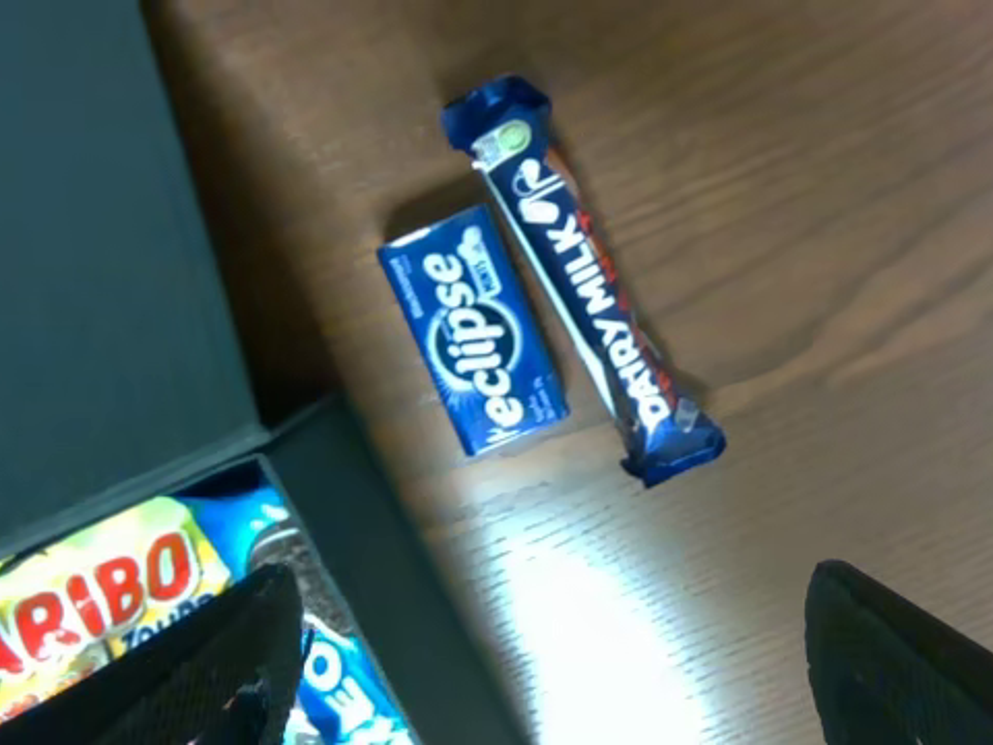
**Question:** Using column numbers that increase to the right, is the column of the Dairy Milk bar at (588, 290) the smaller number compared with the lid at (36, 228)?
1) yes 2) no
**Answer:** 2) no

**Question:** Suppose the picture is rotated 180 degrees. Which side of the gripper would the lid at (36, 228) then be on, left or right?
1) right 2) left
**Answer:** 1) right

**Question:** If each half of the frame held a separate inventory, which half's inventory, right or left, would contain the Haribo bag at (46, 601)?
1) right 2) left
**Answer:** 2) left

